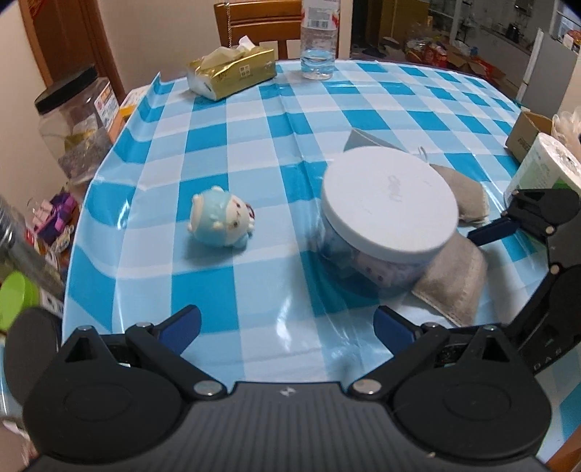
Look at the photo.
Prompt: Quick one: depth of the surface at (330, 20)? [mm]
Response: Depth: 318 millimetres.

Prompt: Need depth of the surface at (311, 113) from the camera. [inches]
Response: That's 13.8 inches.

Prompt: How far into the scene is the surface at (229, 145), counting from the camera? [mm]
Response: 310 millimetres or so.

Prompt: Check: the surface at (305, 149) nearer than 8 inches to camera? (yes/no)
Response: No

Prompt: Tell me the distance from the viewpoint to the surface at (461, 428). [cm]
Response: It's about 3.7 centimetres away.

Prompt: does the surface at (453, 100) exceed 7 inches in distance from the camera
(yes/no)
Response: Yes

